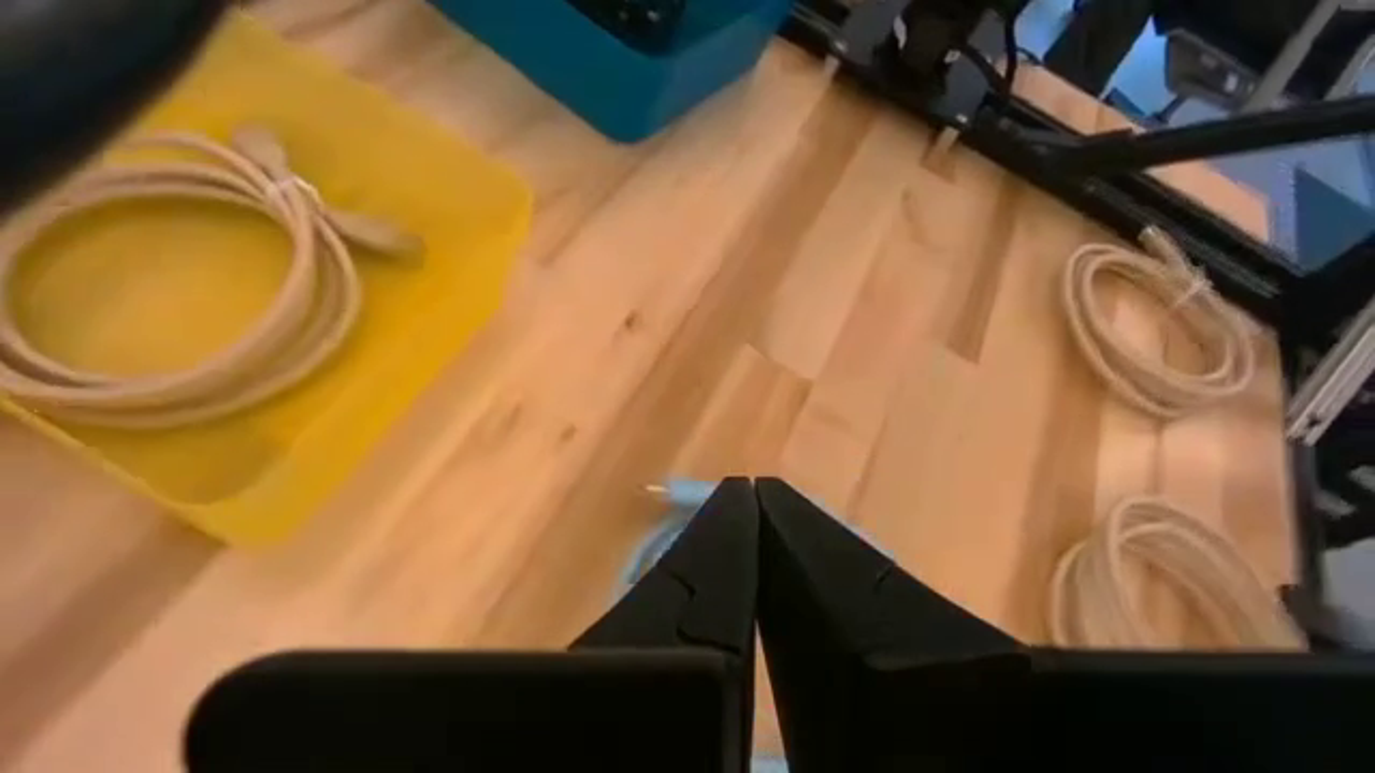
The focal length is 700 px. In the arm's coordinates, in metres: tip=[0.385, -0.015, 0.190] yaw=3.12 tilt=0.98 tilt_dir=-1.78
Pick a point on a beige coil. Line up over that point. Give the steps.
Beige coil: at (175, 290)
Going straight down, the gripper lands at: (587, 728)
Offset right in the picture ≈ -0.199 m
Offset up in the picture ≈ 0.164 m
Picture right, in the arm's axes = (cos(yaw), sin(yaw)) = (cos(3.12), sin(3.12)) = (-1.000, 0.022)
Picture up, in the arm's axes = (-sin(yaw), cos(yaw)) = (-0.022, -1.000)
Move = offset right × picture right + offset up × picture up = -0.199 × (-1.000, 0.022) + 0.164 × (-0.022, -1.000) = (0.195, -0.168) m
New position = tip + move = (0.385, -0.015) + (0.195, -0.168) = (0.580, -0.183) m
Distance to move = √(0.195² + (-0.168)²) = 0.257 m
Lined up to begin with (within 0.02 m)? 0.257 ≥ 0.02, so no
